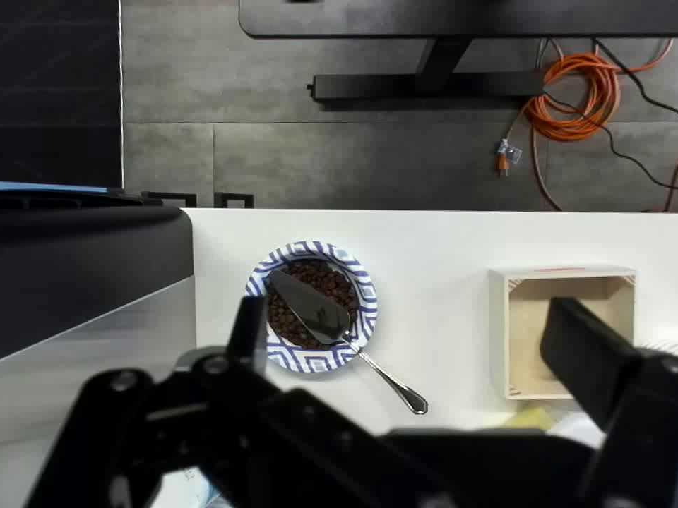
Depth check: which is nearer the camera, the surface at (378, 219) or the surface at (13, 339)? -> That would be the surface at (13, 339).
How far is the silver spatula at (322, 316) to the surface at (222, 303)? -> The distance is about 126 millimetres.
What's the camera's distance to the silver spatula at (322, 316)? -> The depth is 595 millimetres.
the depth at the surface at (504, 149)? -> About 1387 millimetres.
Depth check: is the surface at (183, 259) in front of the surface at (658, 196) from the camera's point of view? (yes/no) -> Yes.
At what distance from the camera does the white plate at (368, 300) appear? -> The camera is 577 millimetres from the white plate at (368, 300).
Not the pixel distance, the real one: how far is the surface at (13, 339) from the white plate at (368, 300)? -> approx 356 millimetres
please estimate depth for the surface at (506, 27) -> Maybe 585 millimetres.
